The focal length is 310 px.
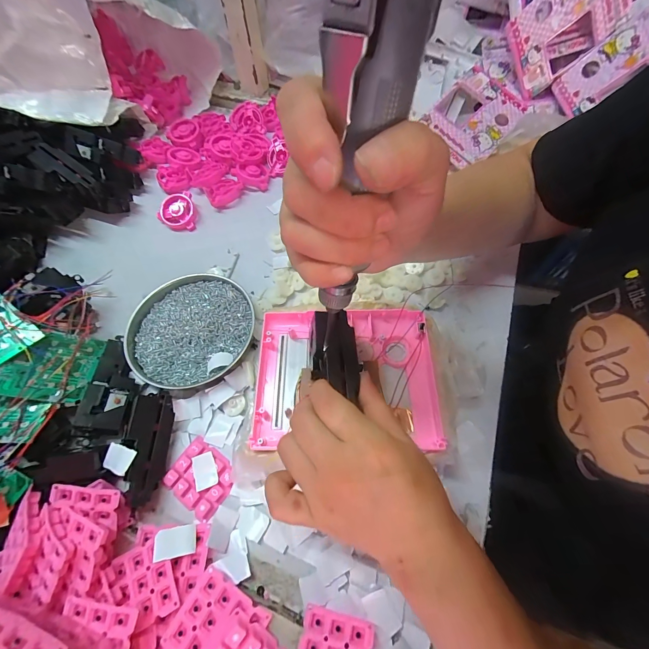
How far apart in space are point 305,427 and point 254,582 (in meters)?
0.155

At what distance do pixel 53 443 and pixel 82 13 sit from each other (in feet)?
1.650

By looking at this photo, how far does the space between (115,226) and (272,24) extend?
1.297 feet

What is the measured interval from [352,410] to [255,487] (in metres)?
0.137

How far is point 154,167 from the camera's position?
49.6 centimetres

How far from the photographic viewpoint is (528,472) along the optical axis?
0.299 metres

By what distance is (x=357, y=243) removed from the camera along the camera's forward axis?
0.144m

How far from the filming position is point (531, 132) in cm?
44.4

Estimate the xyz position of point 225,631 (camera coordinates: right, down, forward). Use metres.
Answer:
(-0.068, 0.211, 0.213)

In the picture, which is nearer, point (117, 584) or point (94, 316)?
point (117, 584)

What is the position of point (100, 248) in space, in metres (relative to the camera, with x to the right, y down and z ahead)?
(-0.305, -0.103, 0.422)

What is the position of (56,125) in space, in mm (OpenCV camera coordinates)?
(-371, -275, 428)

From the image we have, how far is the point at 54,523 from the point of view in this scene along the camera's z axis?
230 millimetres

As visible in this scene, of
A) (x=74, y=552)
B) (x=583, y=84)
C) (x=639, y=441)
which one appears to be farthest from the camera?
(x=583, y=84)

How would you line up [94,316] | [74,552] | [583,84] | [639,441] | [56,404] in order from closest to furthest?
[639,441], [74,552], [56,404], [94,316], [583,84]

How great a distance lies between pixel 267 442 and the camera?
0.266 metres

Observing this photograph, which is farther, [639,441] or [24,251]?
[24,251]

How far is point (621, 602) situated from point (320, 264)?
0.361 meters

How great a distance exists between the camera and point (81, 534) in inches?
8.85

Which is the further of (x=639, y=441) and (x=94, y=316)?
(x=94, y=316)

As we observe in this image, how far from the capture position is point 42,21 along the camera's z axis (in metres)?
0.379

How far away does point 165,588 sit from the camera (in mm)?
229

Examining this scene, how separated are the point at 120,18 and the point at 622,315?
0.870 meters
